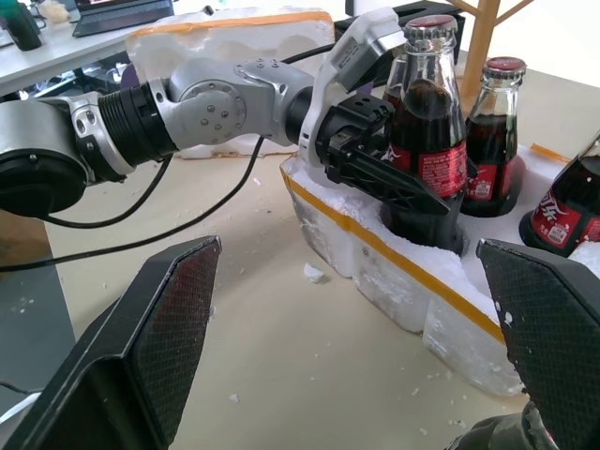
(1) The spot at (174, 403) closer than 32 millimeters to the lens? Answer yes or no.
Solution: No.
(2) The spot at (519, 191) closer than 100 millimeters to the lens? Answer yes or no.
Solution: No.
(3) The spot at (106, 367) closer than 35 millimeters to the lens? Answer yes or no.
Solution: No.
(4) The spot at (490, 124) closer than 190 millimeters to the lens? Answer yes or no.
Solution: No.
